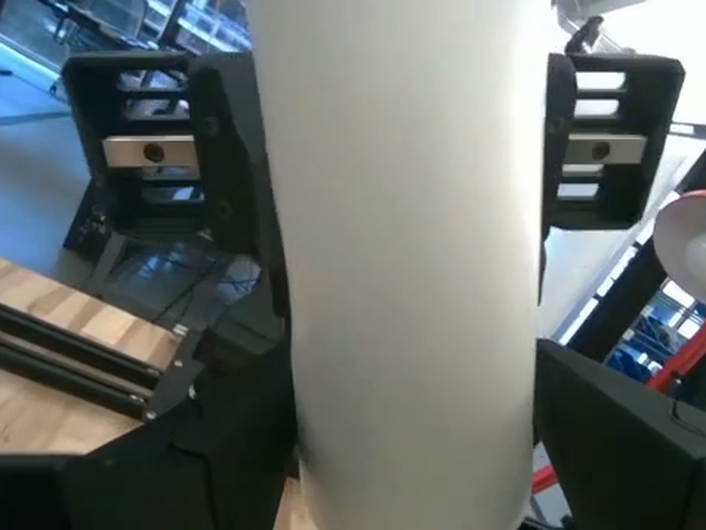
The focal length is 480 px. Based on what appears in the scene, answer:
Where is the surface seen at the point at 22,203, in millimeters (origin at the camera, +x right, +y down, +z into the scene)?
(-1561, -291, 2354)

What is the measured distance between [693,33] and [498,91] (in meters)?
4.040

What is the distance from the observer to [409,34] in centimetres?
6.2

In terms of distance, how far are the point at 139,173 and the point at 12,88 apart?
14.450 feet

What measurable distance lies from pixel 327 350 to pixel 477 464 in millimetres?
32

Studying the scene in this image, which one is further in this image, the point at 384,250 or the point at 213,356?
the point at 213,356

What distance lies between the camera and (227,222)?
5.95 inches

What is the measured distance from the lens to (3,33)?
3636mm

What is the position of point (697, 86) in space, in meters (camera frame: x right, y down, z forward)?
(2.423, -1.255, 3.207)

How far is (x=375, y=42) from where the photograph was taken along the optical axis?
6.3 centimetres

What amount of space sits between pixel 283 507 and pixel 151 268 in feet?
6.052

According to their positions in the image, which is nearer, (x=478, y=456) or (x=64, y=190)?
(x=478, y=456)

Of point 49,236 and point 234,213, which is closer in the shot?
point 234,213

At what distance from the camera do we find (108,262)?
1791 mm

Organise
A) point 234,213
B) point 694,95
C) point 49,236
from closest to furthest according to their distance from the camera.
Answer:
point 234,213
point 49,236
point 694,95

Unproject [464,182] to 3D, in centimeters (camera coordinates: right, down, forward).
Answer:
(1.6, -1.2, 6.8)

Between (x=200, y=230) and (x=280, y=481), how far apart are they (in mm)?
103

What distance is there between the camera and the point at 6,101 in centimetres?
335.0

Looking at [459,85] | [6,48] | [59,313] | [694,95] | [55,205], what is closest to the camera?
[459,85]

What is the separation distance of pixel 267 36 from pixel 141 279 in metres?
2.160

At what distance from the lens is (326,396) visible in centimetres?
8.1

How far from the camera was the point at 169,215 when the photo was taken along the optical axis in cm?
17.0

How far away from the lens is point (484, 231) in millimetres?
71
